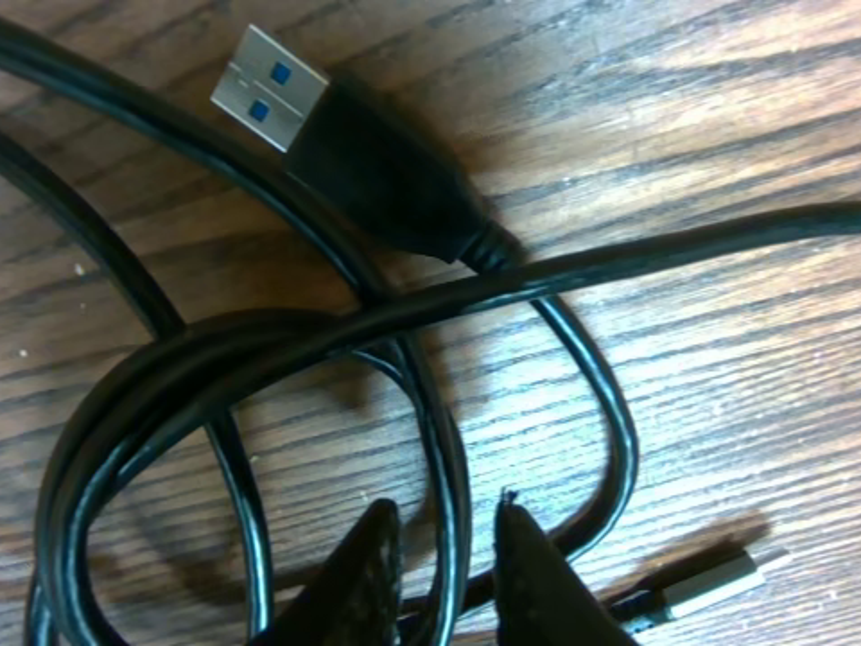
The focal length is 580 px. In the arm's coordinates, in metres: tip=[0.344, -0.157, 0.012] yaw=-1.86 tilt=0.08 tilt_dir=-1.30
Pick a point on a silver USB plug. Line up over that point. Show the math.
Silver USB plug: at (271, 87)
Spot straight below the gripper: (445, 474)
Error right in the picture ≈ -0.025 m
Error up in the picture ≈ 0.067 m
Picture right, in the arm's axes = (cos(yaw), sin(yaw)) = (cos(-1.86), sin(-1.86)) = (-0.285, -0.958)
Picture up, in the arm's axes = (-sin(yaw), cos(yaw)) = (0.958, -0.285)
Move = error right · picture right + error up · picture up = -0.025 · (-0.285, -0.958) + 0.067 · (0.958, -0.285) = (0.071, 0.005) m
Goal = tip + move = (0.344, -0.157) + (0.071, 0.005) = (0.415, -0.152) m
Distance to move = √(0.071² + 0.005²) = 0.071 m
Lined up before the move (within 0.02 m)? 0.071 ≥ 0.02, so no
